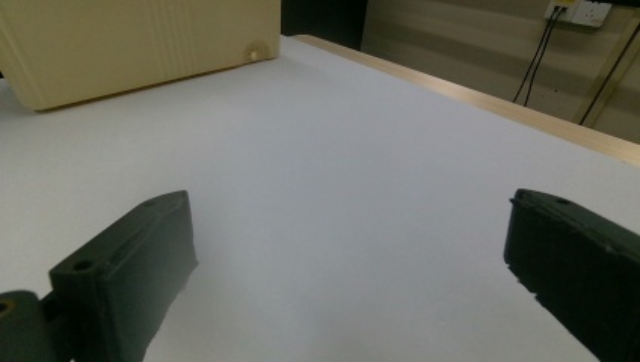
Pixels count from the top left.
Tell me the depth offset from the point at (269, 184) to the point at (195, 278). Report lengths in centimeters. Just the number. -7.1
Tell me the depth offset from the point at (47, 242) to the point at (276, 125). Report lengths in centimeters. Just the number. 12.8
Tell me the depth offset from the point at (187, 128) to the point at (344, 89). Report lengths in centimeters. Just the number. 8.8
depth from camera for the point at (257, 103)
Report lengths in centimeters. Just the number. 38.5
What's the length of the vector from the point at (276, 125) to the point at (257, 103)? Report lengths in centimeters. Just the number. 6.0
